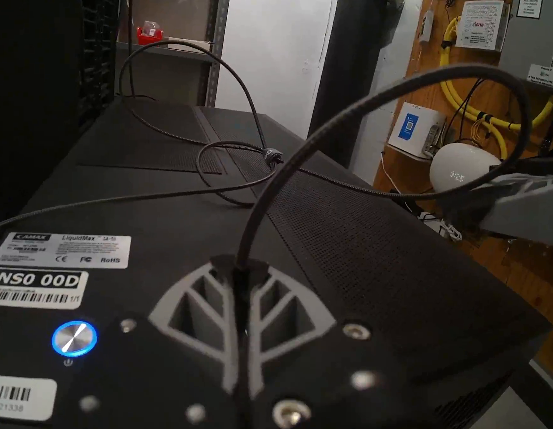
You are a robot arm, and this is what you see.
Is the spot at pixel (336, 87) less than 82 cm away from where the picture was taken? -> No.
